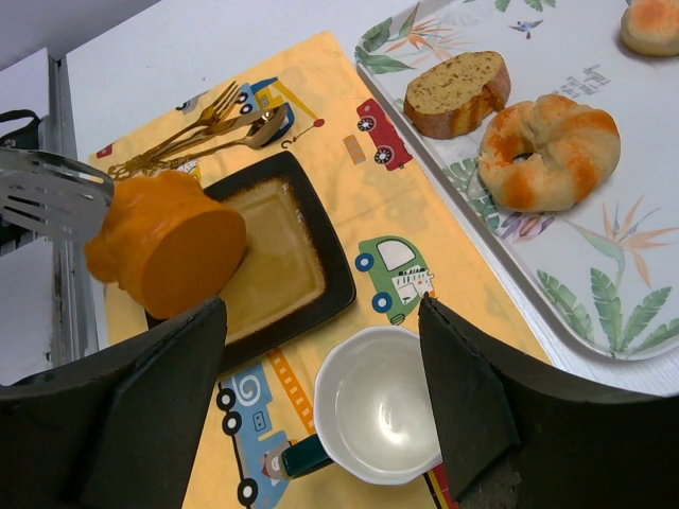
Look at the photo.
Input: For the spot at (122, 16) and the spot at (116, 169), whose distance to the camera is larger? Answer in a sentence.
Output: Looking at the spot at (122, 16) and the spot at (116, 169), the one further back is the spot at (122, 16).
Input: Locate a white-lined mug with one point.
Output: (376, 413)
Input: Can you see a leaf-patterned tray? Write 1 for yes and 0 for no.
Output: 1
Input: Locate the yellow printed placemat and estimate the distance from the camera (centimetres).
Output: (318, 74), 51.2 cm
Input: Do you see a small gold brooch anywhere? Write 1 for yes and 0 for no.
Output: 0
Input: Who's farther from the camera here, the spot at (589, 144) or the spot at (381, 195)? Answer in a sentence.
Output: Measured from the camera, the farther of the spot at (589, 144) and the spot at (381, 195) is the spot at (381, 195).
